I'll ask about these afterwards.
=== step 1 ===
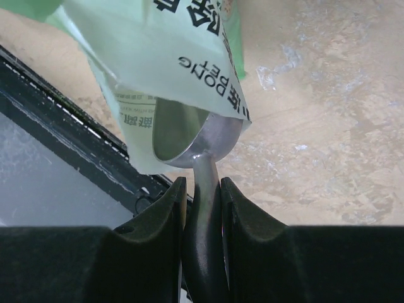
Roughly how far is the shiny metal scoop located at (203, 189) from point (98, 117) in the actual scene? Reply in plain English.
From the shiny metal scoop located at (203, 189) to point (98, 117) it is 367 millimeters.
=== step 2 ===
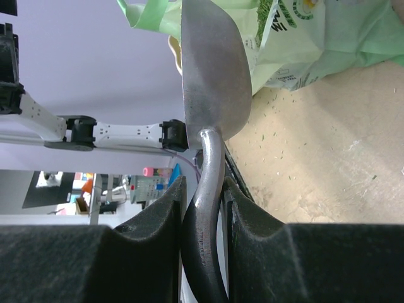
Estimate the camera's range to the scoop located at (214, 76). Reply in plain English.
The image puts the scoop located at (214, 76) at a depth of 133 millimeters.
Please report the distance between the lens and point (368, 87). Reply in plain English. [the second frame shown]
The estimated depth of point (368, 87) from the camera is 308 millimeters.
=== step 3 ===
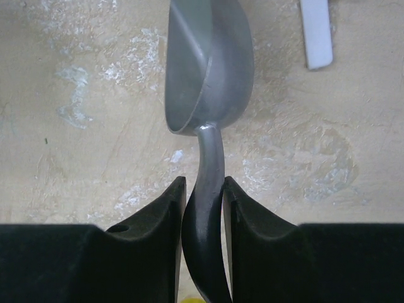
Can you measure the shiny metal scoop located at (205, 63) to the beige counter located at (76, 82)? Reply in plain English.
Between the shiny metal scoop located at (205, 63) and the beige counter located at (76, 82), the distance is 169 millimeters.
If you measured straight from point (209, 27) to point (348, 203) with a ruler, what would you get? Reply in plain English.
Going straight from point (209, 27) to point (348, 203) covers 220 millimeters.
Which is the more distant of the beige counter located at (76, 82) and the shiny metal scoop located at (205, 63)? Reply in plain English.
Measured from the camera, the farther of the beige counter located at (76, 82) and the shiny metal scoop located at (205, 63) is the beige counter.
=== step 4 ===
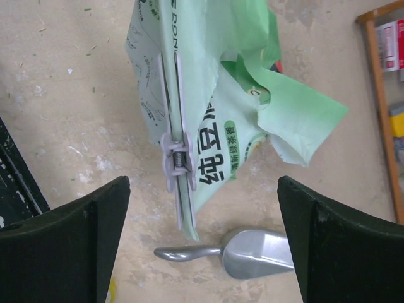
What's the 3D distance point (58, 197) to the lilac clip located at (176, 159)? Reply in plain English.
The Euclidean distance from point (58, 197) to the lilac clip located at (176, 159) measures 235 millimeters.
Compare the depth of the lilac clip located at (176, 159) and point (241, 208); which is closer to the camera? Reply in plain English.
Depth-wise, of the lilac clip located at (176, 159) and point (241, 208), the nearer is the lilac clip located at (176, 159).
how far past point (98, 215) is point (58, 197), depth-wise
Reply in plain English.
The range offset of point (58, 197) beyond point (98, 215) is 225 millimeters.
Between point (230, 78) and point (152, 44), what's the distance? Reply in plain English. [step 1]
The distance from point (230, 78) to point (152, 44) is 51 millimeters.
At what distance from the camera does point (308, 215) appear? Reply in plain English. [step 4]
Measured from the camera, point (308, 215) is 106 millimeters away.
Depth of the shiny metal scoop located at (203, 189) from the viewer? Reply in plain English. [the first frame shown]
The depth at the shiny metal scoop located at (203, 189) is 130 millimeters.
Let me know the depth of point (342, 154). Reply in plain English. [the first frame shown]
The camera is separated from point (342, 154) by 343 millimeters.
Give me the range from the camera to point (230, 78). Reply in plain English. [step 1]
From the lens, point (230, 78) is about 147 millimeters away.
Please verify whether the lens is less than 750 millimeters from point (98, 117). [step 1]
Yes.
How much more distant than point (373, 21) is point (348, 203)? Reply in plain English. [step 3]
Along the optical axis, point (348, 203) is offset behind point (373, 21) by 44 millimeters.
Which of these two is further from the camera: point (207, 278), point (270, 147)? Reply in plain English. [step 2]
Of point (207, 278) and point (270, 147), the camera is farther from point (270, 147).
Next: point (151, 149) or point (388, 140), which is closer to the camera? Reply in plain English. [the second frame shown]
Weighing point (151, 149) against point (388, 140) for camera distance, the nearer is point (388, 140).
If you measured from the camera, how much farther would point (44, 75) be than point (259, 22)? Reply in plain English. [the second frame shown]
The additional distance from the camera to point (44, 75), beyond point (259, 22), is 439 millimeters.
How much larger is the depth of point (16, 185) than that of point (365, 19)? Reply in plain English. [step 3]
Point (16, 185) is more remote from the camera than point (365, 19) by 66 millimeters.
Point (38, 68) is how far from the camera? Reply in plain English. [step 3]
The estimated depth of point (38, 68) from the camera is 238 millimeters.
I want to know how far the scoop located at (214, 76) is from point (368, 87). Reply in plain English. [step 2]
The 3D distance between the scoop located at (214, 76) and point (368, 87) comes to 269 millimeters.
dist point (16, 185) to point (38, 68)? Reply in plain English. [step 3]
The real-world distance between point (16, 185) and point (38, 68) is approximately 132 millimeters.
